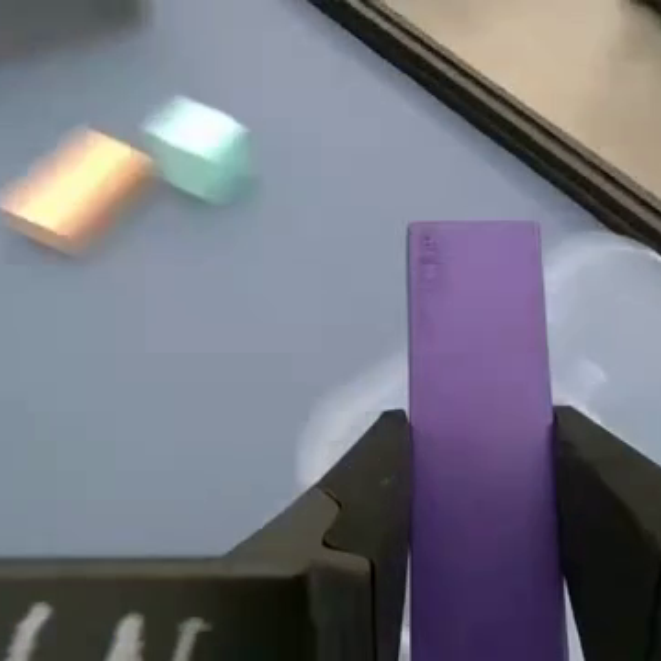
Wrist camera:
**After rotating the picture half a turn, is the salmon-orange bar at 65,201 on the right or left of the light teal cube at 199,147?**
right

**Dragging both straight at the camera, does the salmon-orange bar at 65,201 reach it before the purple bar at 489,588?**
no

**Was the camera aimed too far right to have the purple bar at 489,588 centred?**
no

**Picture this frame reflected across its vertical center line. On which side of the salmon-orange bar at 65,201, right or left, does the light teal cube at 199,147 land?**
left

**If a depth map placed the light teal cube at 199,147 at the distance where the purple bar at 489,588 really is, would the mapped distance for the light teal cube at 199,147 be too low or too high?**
too low

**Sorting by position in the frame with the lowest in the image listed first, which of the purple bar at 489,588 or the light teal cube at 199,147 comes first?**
the purple bar

